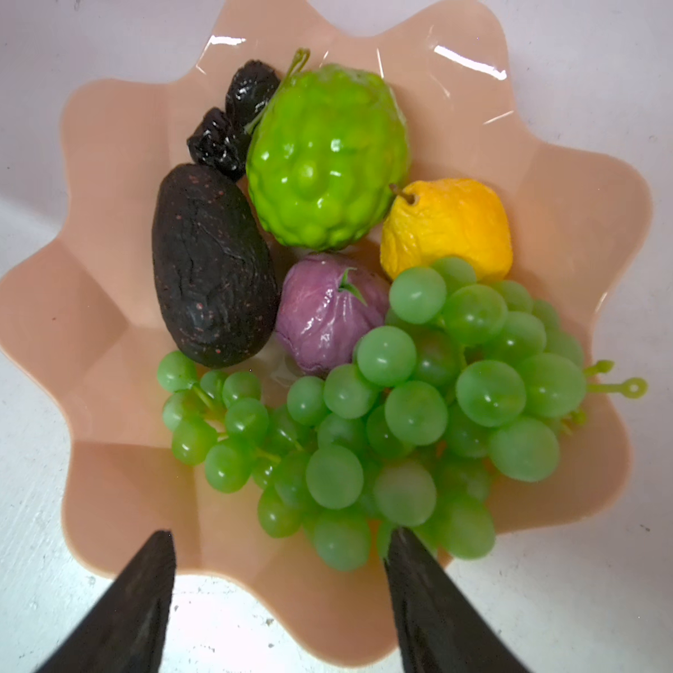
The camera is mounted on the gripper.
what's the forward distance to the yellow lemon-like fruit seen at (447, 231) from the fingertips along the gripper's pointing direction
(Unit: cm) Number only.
7.8

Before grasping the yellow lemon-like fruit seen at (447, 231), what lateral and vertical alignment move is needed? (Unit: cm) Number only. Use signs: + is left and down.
[-6.2, -5.7]

